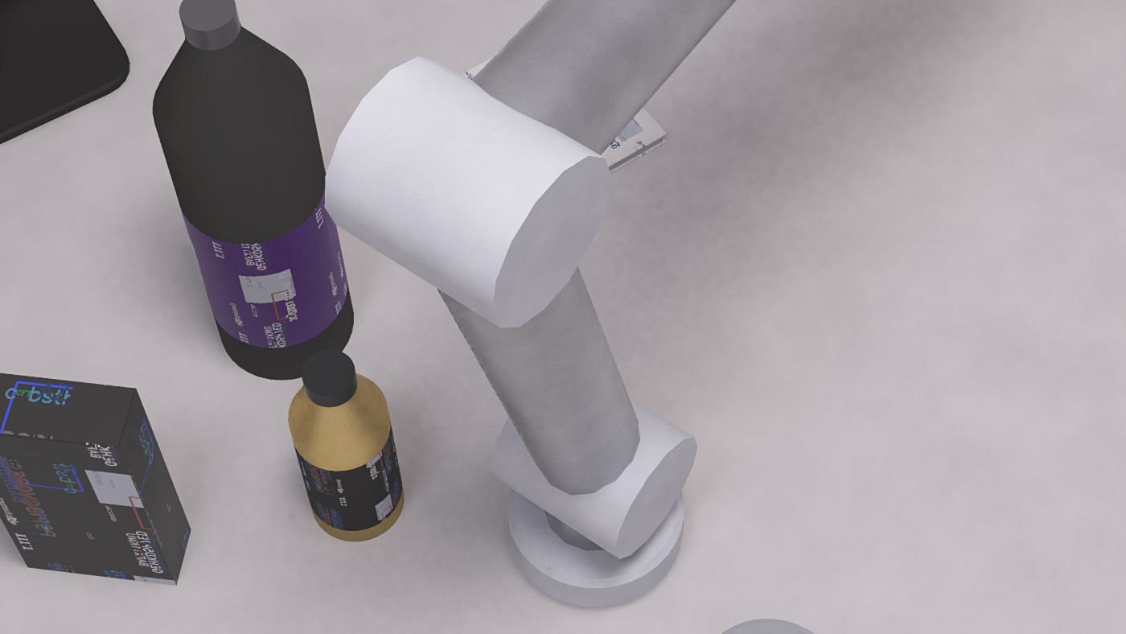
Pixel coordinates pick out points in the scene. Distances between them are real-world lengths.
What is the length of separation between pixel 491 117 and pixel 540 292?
0.255 ft

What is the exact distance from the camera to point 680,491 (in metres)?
1.221

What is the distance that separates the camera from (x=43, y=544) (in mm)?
1239

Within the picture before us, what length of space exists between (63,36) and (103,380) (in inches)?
11.24

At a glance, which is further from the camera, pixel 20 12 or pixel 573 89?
pixel 20 12

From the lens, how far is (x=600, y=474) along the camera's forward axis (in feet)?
3.718

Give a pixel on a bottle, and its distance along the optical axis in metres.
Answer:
(252, 193), 1.169 metres

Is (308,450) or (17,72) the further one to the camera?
(17,72)

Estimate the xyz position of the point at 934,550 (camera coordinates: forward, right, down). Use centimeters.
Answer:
(126.5, 22.5, 14.2)

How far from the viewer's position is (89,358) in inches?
53.24

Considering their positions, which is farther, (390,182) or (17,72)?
(17,72)

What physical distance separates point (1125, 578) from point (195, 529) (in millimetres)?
566

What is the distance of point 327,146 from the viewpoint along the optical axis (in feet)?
4.724

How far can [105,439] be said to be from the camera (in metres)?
1.120

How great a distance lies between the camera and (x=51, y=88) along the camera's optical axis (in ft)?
4.790

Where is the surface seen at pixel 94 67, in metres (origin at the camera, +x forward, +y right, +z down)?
(1.469, -0.330, -0.176)

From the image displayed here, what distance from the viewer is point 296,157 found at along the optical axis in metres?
1.169

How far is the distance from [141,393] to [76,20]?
0.314m
